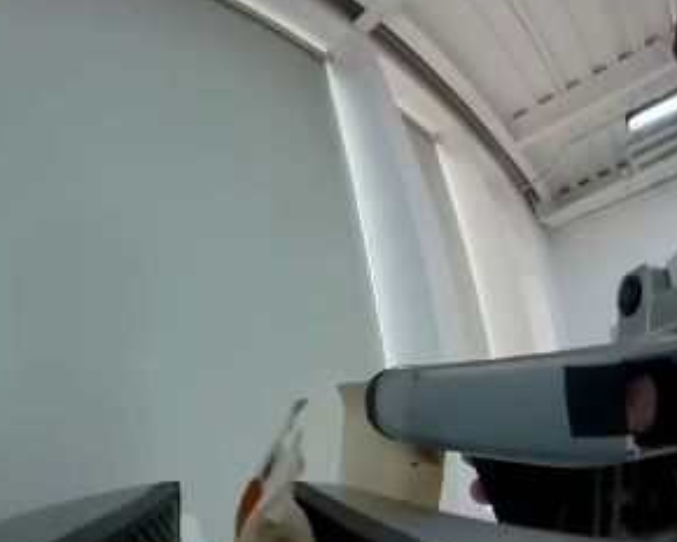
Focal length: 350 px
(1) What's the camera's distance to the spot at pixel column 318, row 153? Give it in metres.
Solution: 1.34 meters
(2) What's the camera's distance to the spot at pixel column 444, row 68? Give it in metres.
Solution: 2.13 meters
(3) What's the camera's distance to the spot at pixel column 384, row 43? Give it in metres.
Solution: 1.95 meters
